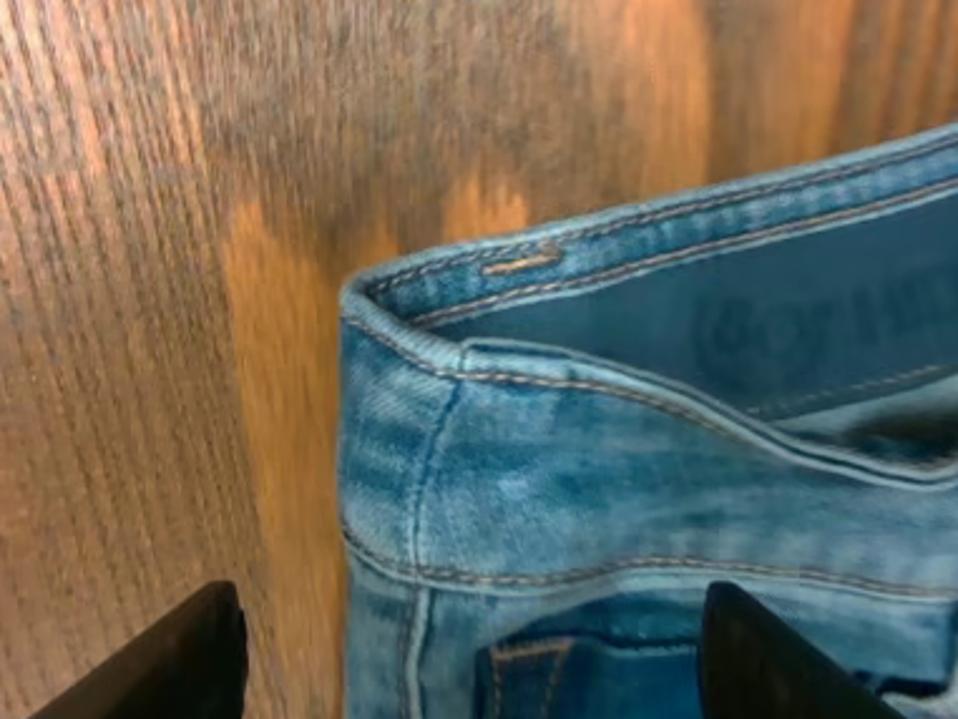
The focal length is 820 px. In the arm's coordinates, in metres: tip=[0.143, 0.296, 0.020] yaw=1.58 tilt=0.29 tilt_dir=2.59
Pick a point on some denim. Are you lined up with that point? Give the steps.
Denim: pixel (871, 383)
Where the gripper would land: (444, 520)
Gap right in the image ≈ 0.072 m
Gap up in the image ≈ 0.018 m
Image right, in the arm's axes = (cos(yaw), sin(yaw)) = (cos(1.58), sin(1.58)) = (-0.009, 1.000)
Image up, in the arm's axes = (-sin(yaw), cos(yaw)) = (-1.000, -0.009)
Move = gap right * image right + gap up * image up = 0.072 * (-0.009, 1.000) + 0.018 * (-1.000, -0.009) = (-0.019, 0.072) m
New position = tip + move = (0.143, 0.296) + (-0.019, 0.072) = (0.124, 0.368) m
Distance to move = sqrt((-0.019)^2 + 0.072^2) = 0.074 m
Lined up (within 0.02 m)? 0.074 >= 0.02, so no
